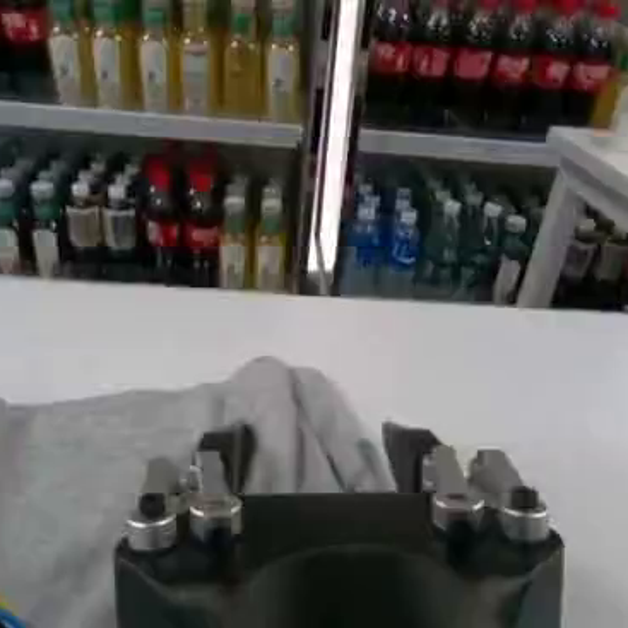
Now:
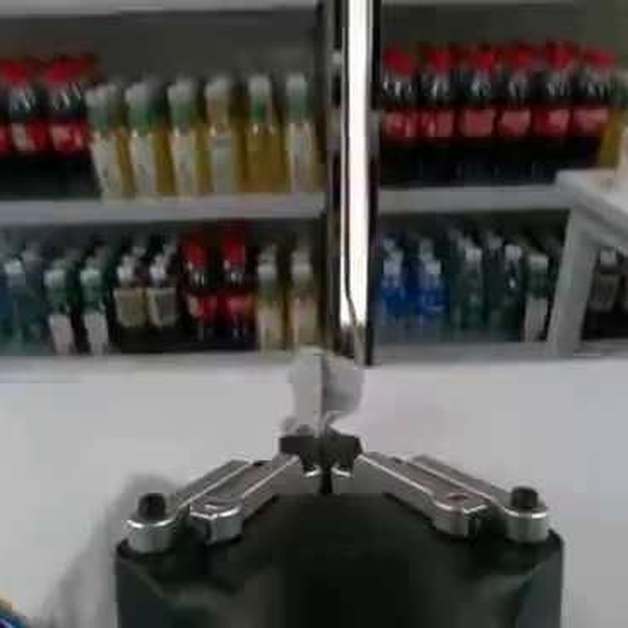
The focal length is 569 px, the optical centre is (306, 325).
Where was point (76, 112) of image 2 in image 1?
[33, 0]
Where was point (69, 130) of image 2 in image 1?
[24, 18]
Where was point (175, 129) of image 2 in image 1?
[145, 32]
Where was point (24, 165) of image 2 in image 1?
out of view
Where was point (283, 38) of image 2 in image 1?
out of view
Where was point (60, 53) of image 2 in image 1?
out of view
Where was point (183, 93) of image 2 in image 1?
out of view
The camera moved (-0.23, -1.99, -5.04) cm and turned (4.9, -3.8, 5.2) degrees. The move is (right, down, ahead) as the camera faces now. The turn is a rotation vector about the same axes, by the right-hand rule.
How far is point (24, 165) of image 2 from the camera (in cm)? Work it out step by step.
Same point in image 1: out of view, so can't triangulate
Depth ≈ 106.4 cm
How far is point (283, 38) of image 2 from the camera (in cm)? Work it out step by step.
Same point in image 1: out of view, so can't triangulate
Depth ≈ 129.1 cm
